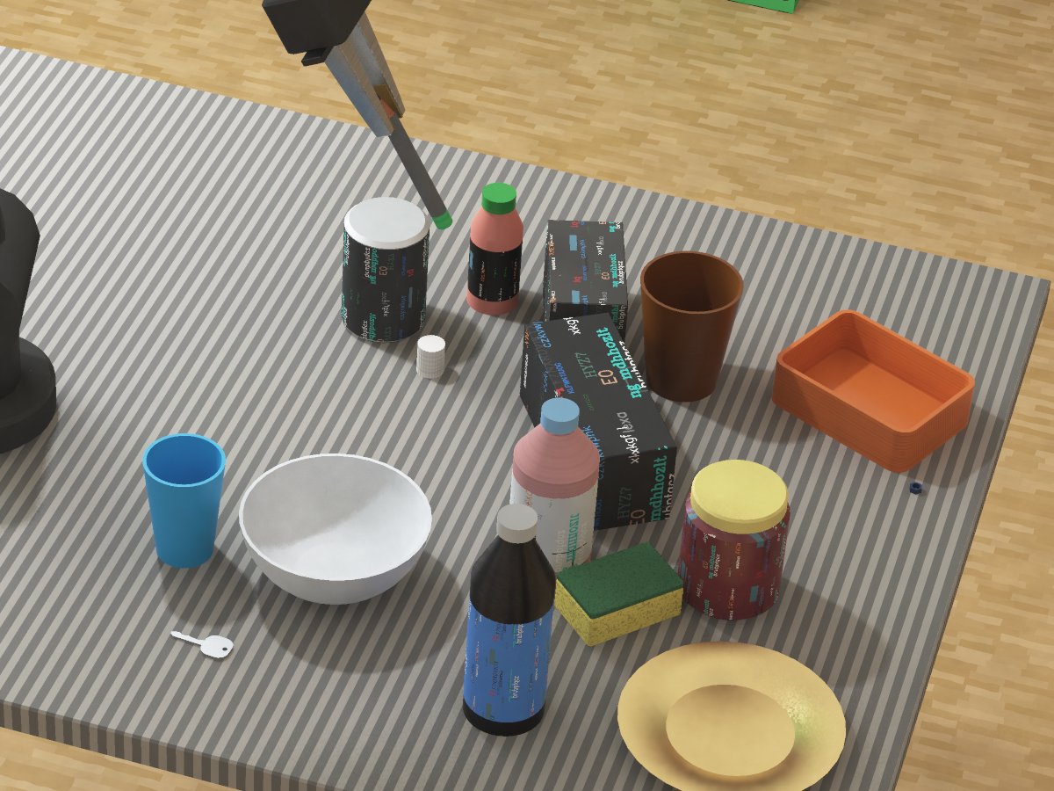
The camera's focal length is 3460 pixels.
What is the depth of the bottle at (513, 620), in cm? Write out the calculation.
True size: about 6.3 cm
Edges: (468, 617), (552, 623)
Apparent size = sqrt((552 - 468)^2 + (623 - 617)^2) = 84 px
Depth = focal length * true size / apparent size = 3460 * 6.3 / 84 = 259.5 cm
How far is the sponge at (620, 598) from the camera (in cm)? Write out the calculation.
True size: about 6.5 cm
Edges: (605, 556), (632, 630)
Apparent size = sqrt((632 - 605)^2 + (630 - 556)^2) = 79 px
Depth = focal length * true size / apparent size = 3460 * 6.5 / 79 = 284.7 cm
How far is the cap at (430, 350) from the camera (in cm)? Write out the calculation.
True size: about 3.7 cm
Edges: (429, 378), (431, 335)
Apparent size = sqrt((431 - 429)^2 + (378 - 335)^2) = 43 px
Depth = focal length * true size / apparent size = 3460 * 3.7 / 43 = 297.7 cm
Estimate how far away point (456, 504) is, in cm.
286.7
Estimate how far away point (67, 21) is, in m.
4.69
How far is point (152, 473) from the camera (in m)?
2.77
